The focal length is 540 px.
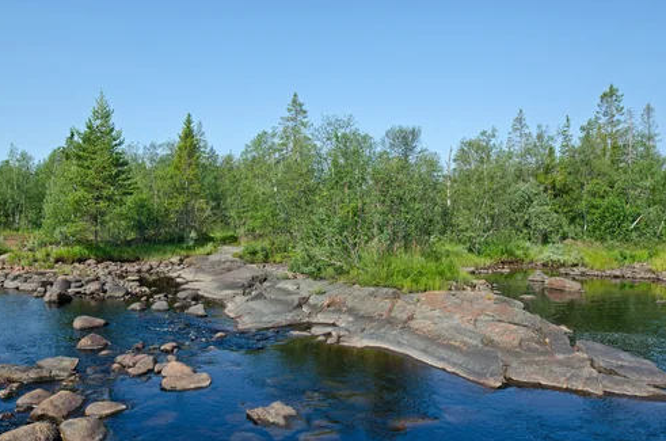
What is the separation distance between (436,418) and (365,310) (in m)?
10.5

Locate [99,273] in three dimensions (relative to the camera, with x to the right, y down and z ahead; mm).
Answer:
(-18581, 4214, 42724)

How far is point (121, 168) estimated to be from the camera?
54172mm

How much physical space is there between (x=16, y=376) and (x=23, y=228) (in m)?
64.3

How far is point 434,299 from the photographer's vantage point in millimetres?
25613

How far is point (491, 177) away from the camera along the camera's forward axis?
57.7m

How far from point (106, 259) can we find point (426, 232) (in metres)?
31.3

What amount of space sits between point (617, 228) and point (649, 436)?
48.5m

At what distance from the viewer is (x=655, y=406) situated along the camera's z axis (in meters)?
17.7

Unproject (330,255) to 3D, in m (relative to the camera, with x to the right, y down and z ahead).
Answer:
(-0.17, 2.20, 33.68)

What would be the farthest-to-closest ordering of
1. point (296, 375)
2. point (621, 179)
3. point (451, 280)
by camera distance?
point (621, 179)
point (451, 280)
point (296, 375)

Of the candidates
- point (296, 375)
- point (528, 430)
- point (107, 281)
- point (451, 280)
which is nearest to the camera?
point (528, 430)

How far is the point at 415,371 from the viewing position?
2075 cm

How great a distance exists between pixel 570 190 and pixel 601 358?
2023 inches

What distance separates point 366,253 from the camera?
31818 millimetres

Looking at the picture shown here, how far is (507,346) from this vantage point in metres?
21.5

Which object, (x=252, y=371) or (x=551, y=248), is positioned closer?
(x=252, y=371)

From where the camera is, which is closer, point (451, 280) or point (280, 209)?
point (451, 280)

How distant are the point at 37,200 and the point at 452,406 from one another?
75493 mm

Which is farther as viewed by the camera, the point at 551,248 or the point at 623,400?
the point at 551,248

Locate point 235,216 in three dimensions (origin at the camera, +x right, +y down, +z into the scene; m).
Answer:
(-11.72, -0.48, 64.60)

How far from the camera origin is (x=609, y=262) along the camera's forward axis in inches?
2010

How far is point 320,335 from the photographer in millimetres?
25514
